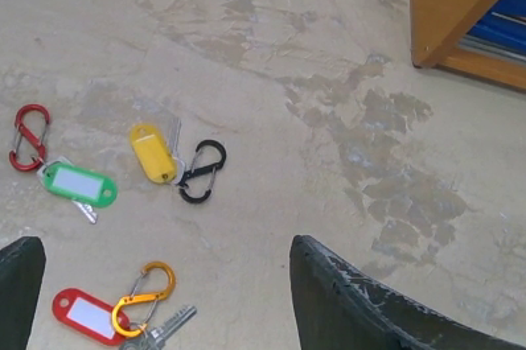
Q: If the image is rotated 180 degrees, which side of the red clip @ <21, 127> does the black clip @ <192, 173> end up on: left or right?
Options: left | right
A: left
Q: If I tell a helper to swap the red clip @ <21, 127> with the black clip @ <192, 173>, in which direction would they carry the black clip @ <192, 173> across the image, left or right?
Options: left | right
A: left
